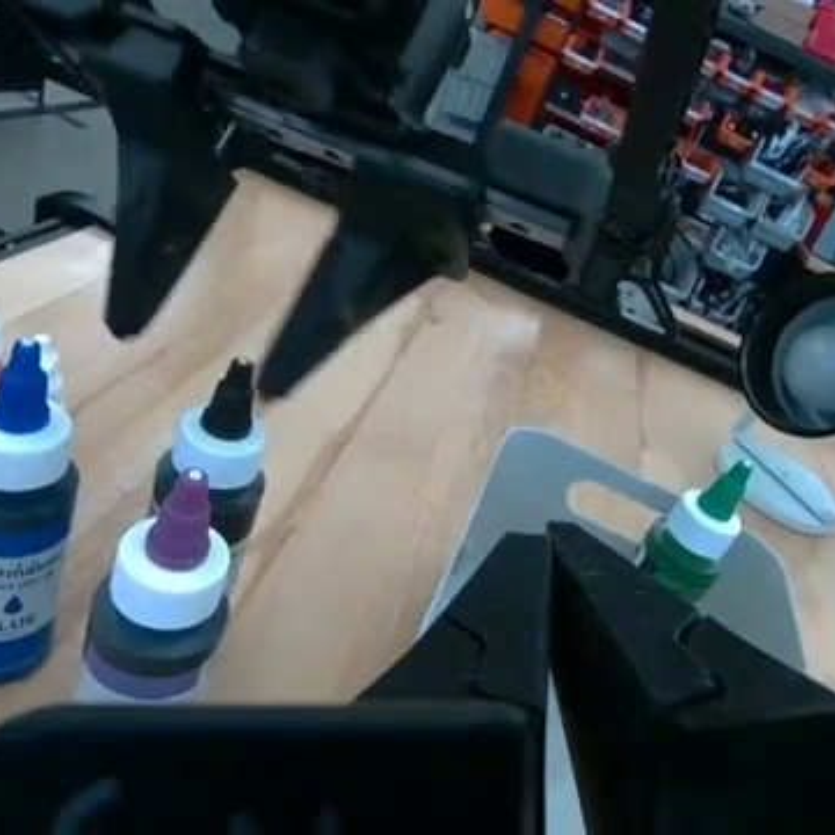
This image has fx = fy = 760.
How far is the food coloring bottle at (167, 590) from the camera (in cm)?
18.5
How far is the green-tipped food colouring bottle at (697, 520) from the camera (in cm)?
29.7
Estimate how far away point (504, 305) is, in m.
0.687
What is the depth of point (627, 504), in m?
0.482
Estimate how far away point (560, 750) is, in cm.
30.3
